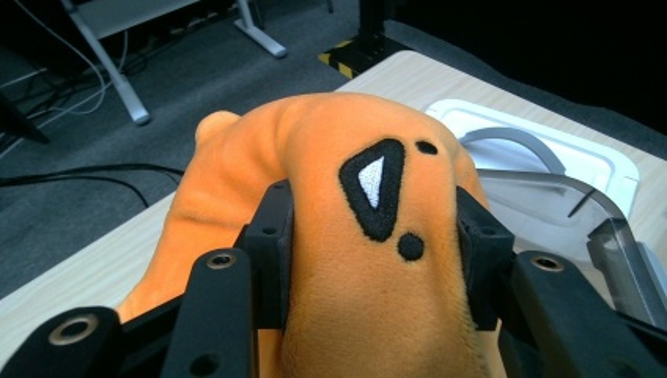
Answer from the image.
- Let me know the depth of the spot at pixel [463, 85].
A) 499 millimetres
B) 795 millimetres
C) 1268 millimetres
- A
- Let me know the depth of the spot at pixel [321, 252].
A) 118 millimetres
B) 81 millimetres
- B
- Let me know the depth of the spot at pixel [287, 32].
A) 263 millimetres
B) 1920 millimetres
C) 989 millimetres
D) 510 millimetres
- B
- Let me know the depth of the spot at pixel [611, 174].
A) 1321 millimetres
B) 371 millimetres
C) 700 millimetres
- B
- Let me know the depth of the spot at pixel [612, 150].
A) 570 millimetres
B) 386 millimetres
C) 1242 millimetres
D) 841 millimetres
- B
- Let me know the depth of the spot at pixel [354, 145].
A) 31 millimetres
B) 66 millimetres
C) 96 millimetres
D) 45 millimetres
- C
- Say how far the spot at pixel [287, 32] is from the spot at pixel [612, 150].
A) 8734 millimetres
B) 1844 millimetres
C) 4013 millimetres
- B
